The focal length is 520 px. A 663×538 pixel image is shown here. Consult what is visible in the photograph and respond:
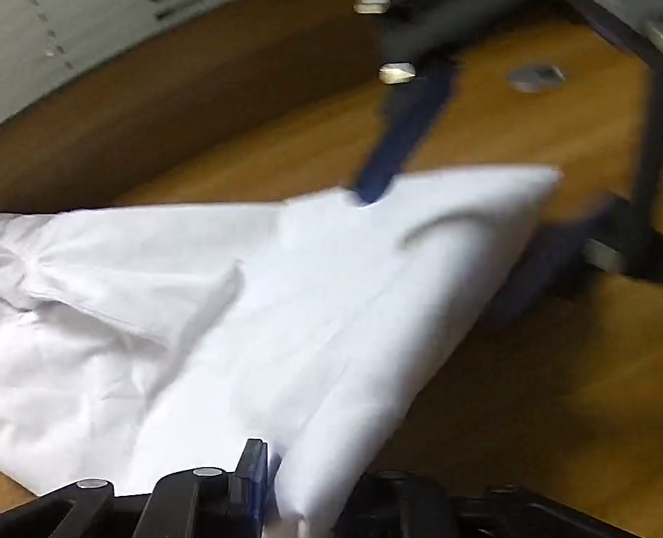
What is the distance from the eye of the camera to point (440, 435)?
0.195 metres

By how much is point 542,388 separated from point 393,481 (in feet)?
0.396

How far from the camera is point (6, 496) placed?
8.74 inches

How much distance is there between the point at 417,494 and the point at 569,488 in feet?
0.345

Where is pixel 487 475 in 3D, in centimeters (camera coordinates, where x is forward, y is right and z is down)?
(17.6, 5.8, 7.5)

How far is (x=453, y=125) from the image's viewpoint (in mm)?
367

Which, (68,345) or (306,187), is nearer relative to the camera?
(68,345)

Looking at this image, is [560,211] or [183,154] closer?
[560,211]

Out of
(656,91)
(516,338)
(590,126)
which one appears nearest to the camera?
(656,91)

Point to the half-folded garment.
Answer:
(176, 352)

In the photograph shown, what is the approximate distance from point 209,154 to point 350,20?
171mm

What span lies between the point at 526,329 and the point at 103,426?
199 mm

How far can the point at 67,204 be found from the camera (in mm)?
413

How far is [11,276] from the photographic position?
30.9 cm

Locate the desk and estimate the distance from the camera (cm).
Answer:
(620, 396), 17.9 cm

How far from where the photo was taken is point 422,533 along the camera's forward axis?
0.236 feet

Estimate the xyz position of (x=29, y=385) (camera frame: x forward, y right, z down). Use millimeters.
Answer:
(243, -161, 60)

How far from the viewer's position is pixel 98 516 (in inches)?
2.83

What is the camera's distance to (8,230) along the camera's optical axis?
350 millimetres
